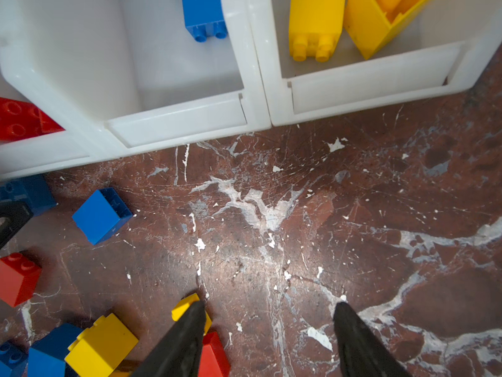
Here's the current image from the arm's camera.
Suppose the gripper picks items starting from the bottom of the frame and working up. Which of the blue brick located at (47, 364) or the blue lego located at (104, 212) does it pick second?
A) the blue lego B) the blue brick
A
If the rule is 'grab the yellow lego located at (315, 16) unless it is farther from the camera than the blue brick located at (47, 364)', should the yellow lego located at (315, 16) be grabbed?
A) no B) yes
B
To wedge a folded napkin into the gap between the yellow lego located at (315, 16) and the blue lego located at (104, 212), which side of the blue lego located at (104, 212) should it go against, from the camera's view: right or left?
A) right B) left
A
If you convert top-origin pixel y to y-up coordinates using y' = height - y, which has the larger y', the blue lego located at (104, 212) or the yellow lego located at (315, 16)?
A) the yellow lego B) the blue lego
A
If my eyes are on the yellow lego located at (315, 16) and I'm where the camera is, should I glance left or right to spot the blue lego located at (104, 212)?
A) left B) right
A
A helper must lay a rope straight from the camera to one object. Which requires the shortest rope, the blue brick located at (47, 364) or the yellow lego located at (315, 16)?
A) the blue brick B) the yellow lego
B
